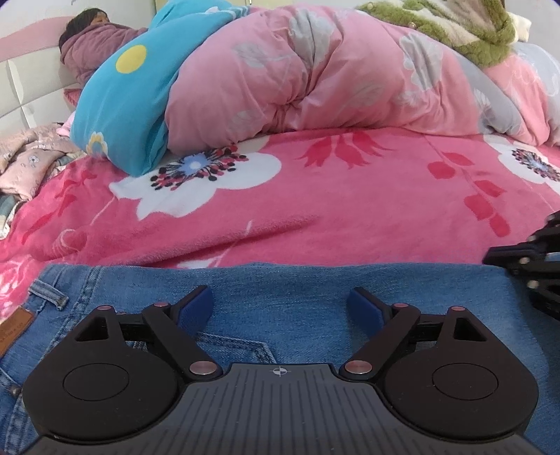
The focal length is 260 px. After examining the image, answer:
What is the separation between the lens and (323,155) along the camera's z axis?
0.338 metres

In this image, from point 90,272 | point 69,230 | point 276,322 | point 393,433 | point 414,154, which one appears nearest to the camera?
point 393,433

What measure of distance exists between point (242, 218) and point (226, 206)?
1.34 inches

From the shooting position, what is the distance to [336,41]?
0.984ft

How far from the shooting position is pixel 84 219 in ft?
0.843

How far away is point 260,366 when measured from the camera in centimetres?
6.3

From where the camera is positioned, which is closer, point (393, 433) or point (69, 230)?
point (393, 433)

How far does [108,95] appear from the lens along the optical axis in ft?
1.002

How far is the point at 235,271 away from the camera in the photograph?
0.157 meters

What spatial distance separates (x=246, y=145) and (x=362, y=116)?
18.1 centimetres

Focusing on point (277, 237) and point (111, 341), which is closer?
point (111, 341)

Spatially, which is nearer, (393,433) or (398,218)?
(393,433)

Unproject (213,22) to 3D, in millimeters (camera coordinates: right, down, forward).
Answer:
(-112, -342, 323)

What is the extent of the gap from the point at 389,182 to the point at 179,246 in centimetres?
22.5

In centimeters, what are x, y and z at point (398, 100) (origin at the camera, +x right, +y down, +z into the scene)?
(18.1, -20.0, 34.1)

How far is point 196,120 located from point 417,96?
338mm

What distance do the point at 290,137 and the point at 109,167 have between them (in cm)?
30.2

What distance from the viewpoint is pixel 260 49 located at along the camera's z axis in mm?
299

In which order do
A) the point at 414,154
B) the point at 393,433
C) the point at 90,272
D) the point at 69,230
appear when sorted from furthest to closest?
1. the point at 414,154
2. the point at 69,230
3. the point at 90,272
4. the point at 393,433

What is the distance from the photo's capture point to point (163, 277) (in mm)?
157

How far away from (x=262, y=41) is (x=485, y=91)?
0.396 metres

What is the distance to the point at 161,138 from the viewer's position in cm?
32.7

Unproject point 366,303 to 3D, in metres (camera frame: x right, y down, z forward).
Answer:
(0.039, 0.033, 0.113)
